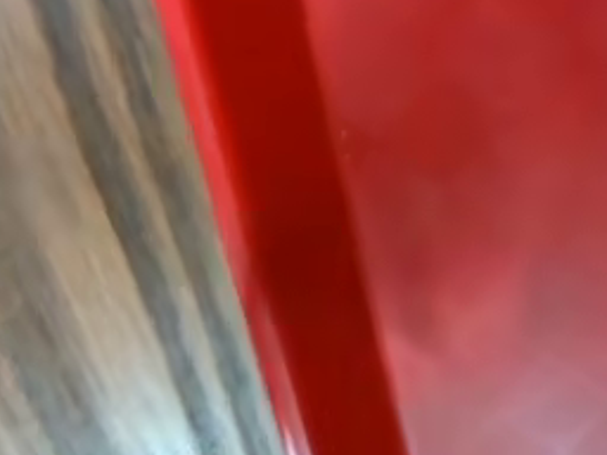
Compute the depth of the spot at pixel <65, 235> in camera coordinates. Give it in inches. Leave out the unit.
=> 4.6
distance from camera to the spot at pixel <449, 53>? Give it in inches. Leave out the unit.
=> 3.8
Camera distance of the spot at pixel <226, 145>? Give it in inches. Leave out the unit.
=> 3.9
Calculate the distance from the spot at pixel <442, 321> to the spot at pixel <226, 145>. Give it in inches. Leave out the unit.
=> 1.6
I'd like the distance from the camera to the spot at pixel <598, 311>. Give it in inches. Leave out the unit.
=> 4.3
Depth estimate for the spot at pixel <442, 321>, please. Give it in inches. Leave out the unit.
=> 4.4
In this picture, how far from the camera is the spot at pixel <13, 100>? Give it in inches. Leave out the unit.
=> 4.4
In this picture, how far from the camera is the spot at pixel <72, 171>? Give it in inches. Leave out the unit.
=> 4.5
